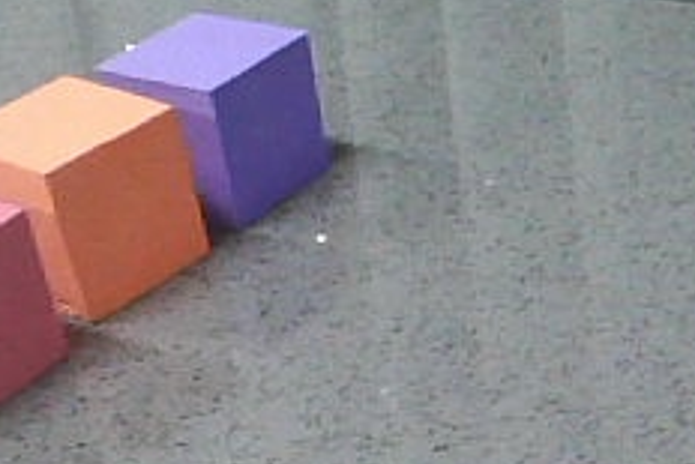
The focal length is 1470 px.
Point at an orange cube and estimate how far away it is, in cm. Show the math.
Position in the image: (88, 157)
Edges: (36, 90), (143, 291)
Size in pixels = √((143 - 36)² + (291 - 90)²) = 228 px
Physical size ≈ 8.4 cm
Distance from the camera = focal length × physical size / size in pixels = 1470 × 8.4 / 228 = 54.2 cm
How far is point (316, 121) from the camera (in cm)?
60.0
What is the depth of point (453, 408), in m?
0.469
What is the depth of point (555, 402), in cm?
46.7
